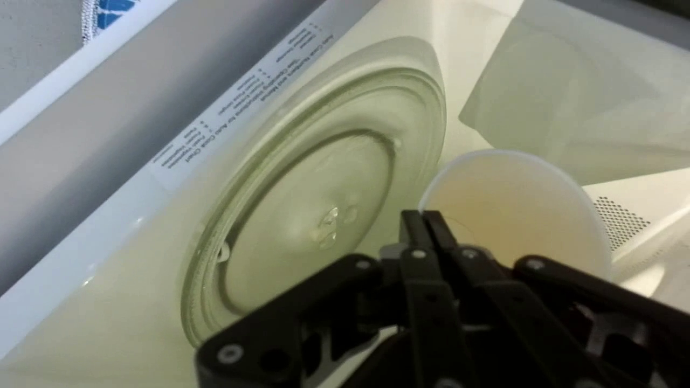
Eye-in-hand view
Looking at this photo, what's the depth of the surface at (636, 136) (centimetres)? 22.6 cm
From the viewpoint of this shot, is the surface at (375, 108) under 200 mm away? no
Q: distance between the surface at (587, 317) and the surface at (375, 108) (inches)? 7.8 in
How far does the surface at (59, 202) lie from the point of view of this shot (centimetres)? 20.4 cm
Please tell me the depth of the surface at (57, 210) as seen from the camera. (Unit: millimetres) 206 mm
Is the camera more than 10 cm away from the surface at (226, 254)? yes
